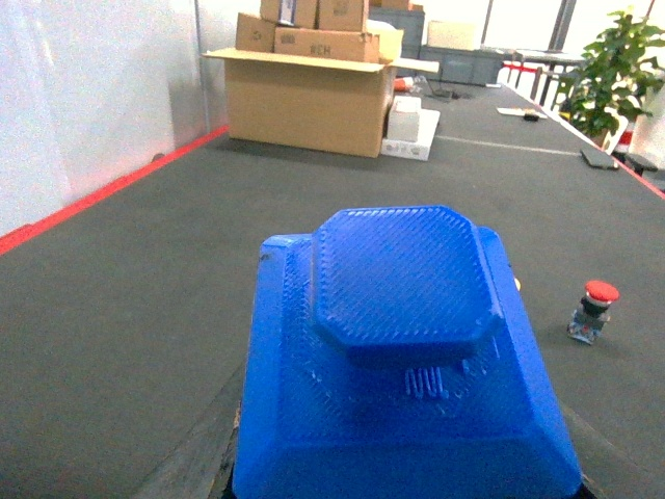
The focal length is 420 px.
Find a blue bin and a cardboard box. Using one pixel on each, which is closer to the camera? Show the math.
Blue bin: pixel (398, 384), depth ~ 6.4 cm
Cardboard box: pixel (255, 31), depth ~ 117.4 cm
Compare the depths: 6.4 < 117.4
Closer: blue bin
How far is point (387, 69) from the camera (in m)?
1.09
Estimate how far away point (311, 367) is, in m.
0.07
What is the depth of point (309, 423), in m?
0.06
